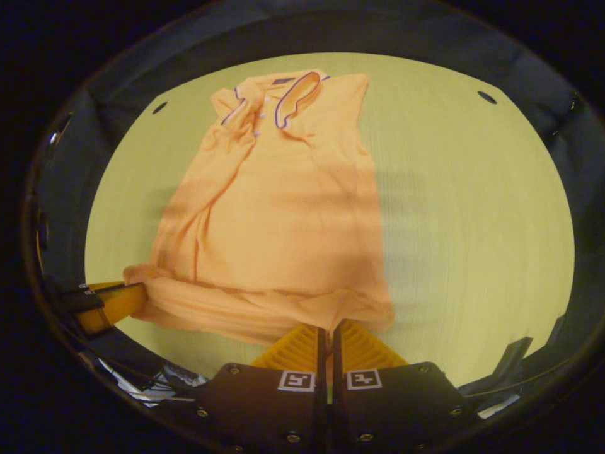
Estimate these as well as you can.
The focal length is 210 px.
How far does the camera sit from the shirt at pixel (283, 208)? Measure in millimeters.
about 228mm
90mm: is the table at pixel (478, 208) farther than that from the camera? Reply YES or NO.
YES
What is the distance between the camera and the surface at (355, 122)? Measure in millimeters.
about 242mm
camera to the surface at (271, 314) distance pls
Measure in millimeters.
about 182mm
